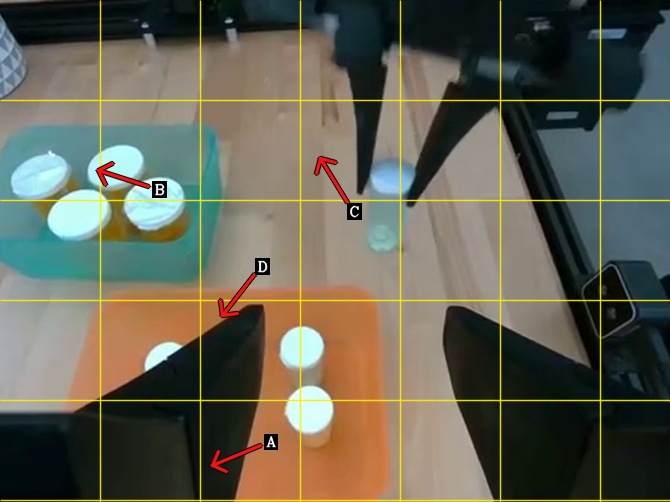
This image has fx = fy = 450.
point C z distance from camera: 46 cm.
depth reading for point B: 35 cm.
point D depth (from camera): 32 cm.
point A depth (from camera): 7 cm.
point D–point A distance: 25 cm.
